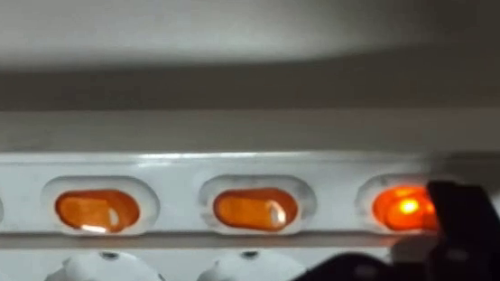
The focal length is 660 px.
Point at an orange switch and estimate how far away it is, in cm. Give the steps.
Pixel: (97, 210)
Edges: (56, 210), (140, 210)
Size in pixels = 140 - 56 = 84 px
Actual size ≈ 2.2 cm
Depth = focal length · actual size / size in pixels = 660 · 2.2 / 84 = 17.3 cm
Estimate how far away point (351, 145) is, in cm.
16.9
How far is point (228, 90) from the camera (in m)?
0.197
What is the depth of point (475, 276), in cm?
12.0
